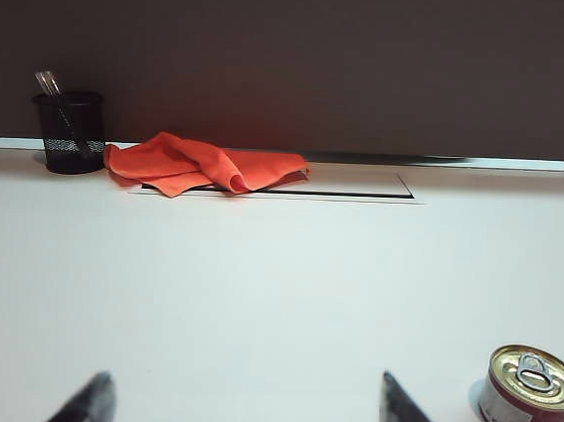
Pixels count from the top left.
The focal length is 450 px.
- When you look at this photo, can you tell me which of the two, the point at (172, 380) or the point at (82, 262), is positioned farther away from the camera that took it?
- The point at (82, 262).
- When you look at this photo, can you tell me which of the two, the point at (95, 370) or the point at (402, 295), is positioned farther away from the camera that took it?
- The point at (402, 295).
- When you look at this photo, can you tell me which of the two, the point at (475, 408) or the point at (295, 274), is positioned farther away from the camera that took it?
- The point at (295, 274).
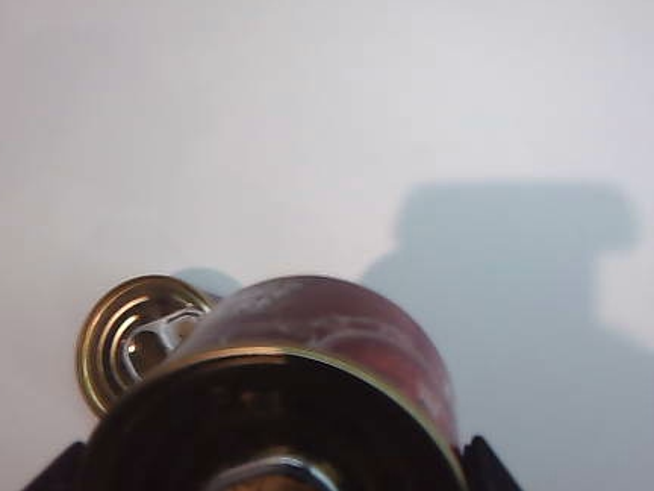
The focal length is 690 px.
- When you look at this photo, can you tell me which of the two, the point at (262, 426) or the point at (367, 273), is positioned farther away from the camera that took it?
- The point at (367, 273).
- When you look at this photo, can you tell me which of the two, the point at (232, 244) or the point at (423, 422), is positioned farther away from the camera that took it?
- The point at (232, 244).
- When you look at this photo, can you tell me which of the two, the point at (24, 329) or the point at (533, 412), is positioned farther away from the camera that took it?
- The point at (24, 329).
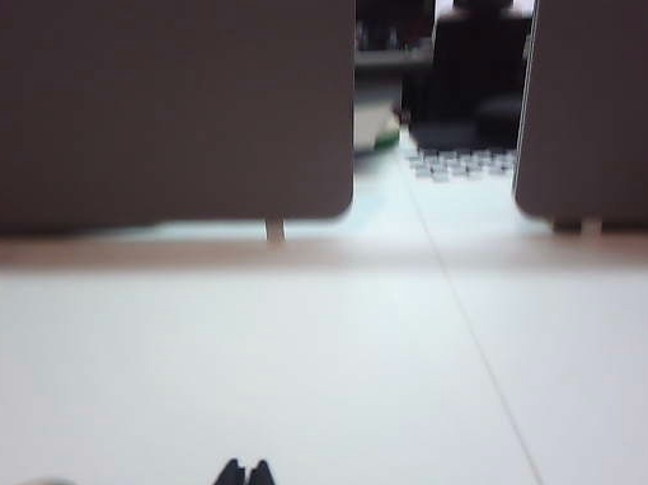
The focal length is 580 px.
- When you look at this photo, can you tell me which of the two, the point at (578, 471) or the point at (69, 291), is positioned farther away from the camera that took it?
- The point at (69, 291).
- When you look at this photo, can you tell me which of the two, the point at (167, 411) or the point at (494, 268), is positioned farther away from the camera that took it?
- The point at (494, 268).
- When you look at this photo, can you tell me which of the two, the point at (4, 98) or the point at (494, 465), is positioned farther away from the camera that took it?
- The point at (4, 98).
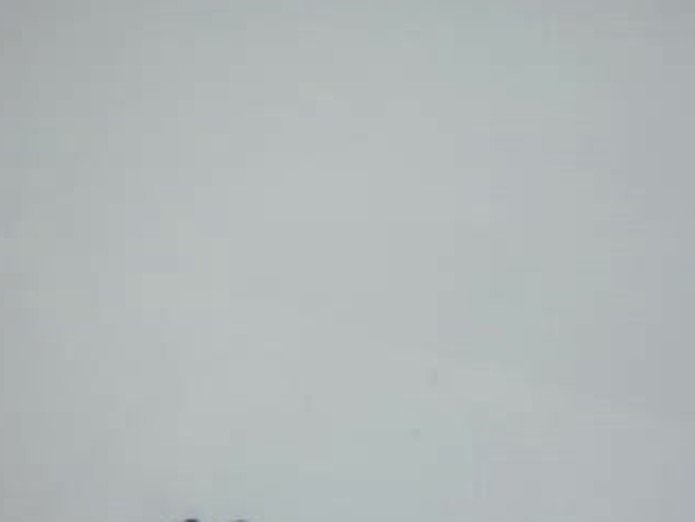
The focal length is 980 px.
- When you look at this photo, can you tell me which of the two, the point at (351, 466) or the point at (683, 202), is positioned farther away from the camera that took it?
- The point at (683, 202).
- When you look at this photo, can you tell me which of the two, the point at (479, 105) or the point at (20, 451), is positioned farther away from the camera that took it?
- The point at (479, 105).
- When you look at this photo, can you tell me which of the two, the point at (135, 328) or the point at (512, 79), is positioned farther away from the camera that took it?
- The point at (512, 79).
